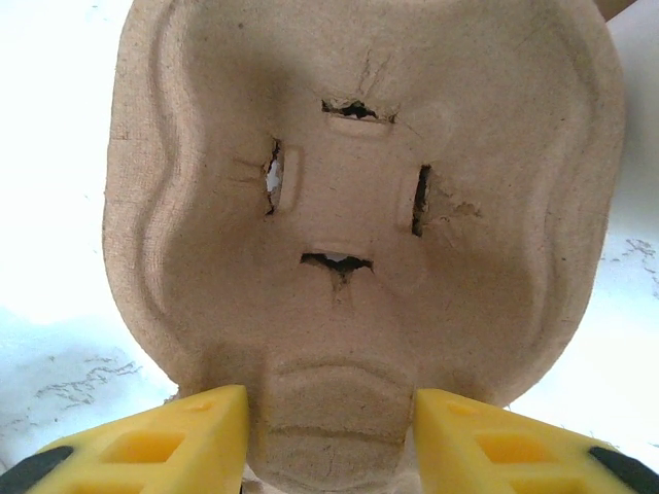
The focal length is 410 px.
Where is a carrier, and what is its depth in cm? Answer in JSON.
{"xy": [350, 185], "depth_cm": 12.2}
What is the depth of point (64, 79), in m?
0.15
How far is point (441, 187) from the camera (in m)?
0.12
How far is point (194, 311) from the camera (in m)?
0.09
